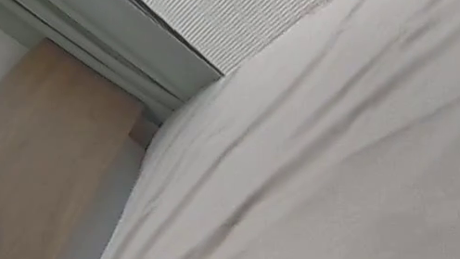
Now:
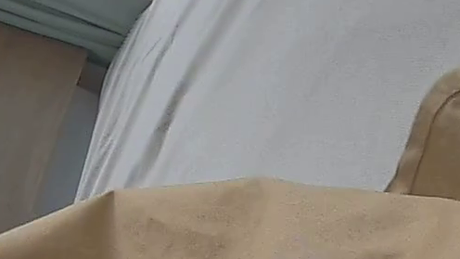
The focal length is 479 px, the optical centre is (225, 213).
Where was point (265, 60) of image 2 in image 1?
[351, 213]
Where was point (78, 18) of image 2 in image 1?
[145, 74]
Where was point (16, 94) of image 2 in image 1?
[71, 129]
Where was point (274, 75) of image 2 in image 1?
[359, 231]
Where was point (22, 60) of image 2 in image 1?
[84, 98]
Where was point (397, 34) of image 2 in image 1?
out of view
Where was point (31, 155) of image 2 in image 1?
[73, 192]
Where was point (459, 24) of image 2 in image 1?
out of view
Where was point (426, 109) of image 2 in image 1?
out of view
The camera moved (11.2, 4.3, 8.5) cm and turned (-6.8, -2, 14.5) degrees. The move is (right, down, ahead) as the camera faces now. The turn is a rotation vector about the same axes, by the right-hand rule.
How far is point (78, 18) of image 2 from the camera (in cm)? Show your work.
Match in image 1: (145, 74)
Lens distortion: too large to triangulate
Depth by eye ≈ 129.6 cm
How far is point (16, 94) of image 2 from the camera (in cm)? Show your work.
Match in image 1: (71, 129)
Lens distortion: too large to triangulate
Depth by eye ≈ 123.2 cm
